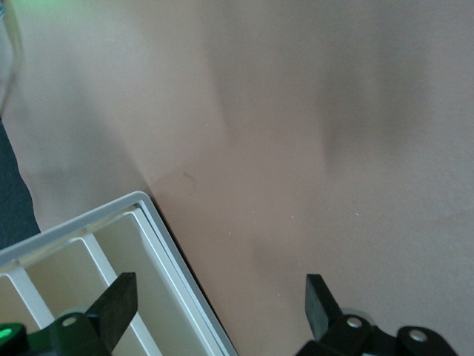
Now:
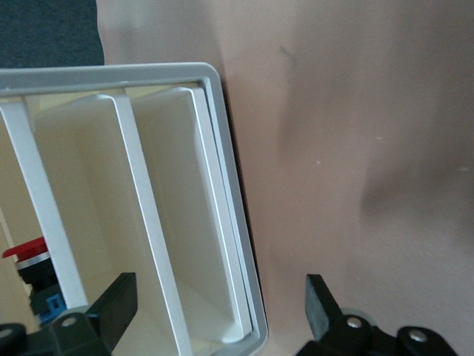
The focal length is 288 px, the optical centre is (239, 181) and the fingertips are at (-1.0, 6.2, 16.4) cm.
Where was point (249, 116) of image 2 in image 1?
[177, 215]
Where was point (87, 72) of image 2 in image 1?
[61, 228]
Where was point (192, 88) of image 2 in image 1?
[132, 210]
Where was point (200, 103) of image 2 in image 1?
[141, 218]
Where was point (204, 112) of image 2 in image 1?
[145, 223]
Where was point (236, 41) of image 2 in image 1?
[154, 172]
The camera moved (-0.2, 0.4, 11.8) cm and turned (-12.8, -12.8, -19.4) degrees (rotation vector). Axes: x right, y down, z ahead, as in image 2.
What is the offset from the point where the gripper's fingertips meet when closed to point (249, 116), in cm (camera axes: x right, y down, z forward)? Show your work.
Same point in image 1: (177, 215)
Lens distortion: small
Corrected for the turn = (177, 215) rotated by (12.8, 12.8, 19.4) degrees = (244, 140)
Disparity in y = 140 - 116 = 24 px
Pixels from centre = 140 - 181 = -41 px
Depth = (focal length × move down - pixels from centre × move ahead) / disparity = (288 × 0.4 - (-41) × 11.8) / 24 = (115.2 - (-483.8)) / 24 = 599 / 24 = 25.0 cm
Right of the camera = (x - centre x) × depth / focal length = (249 - 239) × 25.0 / 288 = 0.9 cm
Down from the camera = (y - centre y) × depth / focal length = (116 - 181) × 25.0 / 288 = -5.6 cm
Offset = (right, down, depth) - fingertips = (0.9, -5.6, 25.0) - (-1.0, 6.2, 16.4) = (1.9, -11.8, 8.6) cm
Between the fingers? no
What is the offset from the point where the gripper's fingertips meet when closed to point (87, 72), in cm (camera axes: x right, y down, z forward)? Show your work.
Same point in image 1: (61, 228)
Lens distortion: small
Corrected for the turn = (61, 228) rotated by (12.8, 12.8, 19.4) degrees = (144, 117)
Disparity in x = 144 - 87 = 57 px
Pixels from centre = 144 - 239 = -95 px
Depth = (focal length × move right - pixels from centre × move ahead) / disparity = (288 × (-0.2) - (-95) × 11.8) / 57 = (-57.6 - (-1121)) / 57 = 1063.4 / 57 = 18.7 cm
Right of the camera = (x - centre x) × depth / focal length = (87 - 239) × 18.7 / 288 = -9.9 cm
Down from the camera = (y - centre y) × depth / focal length = (72 - 181) × 18.7 / 288 = -7.1 cm
Offset = (right, down, depth) - fingertips = (-9.9, -7.1, 18.7) - (-1.0, 6.2, 16.4) = (-8.9, -13.3, 2.3) cm
Between the fingers? no
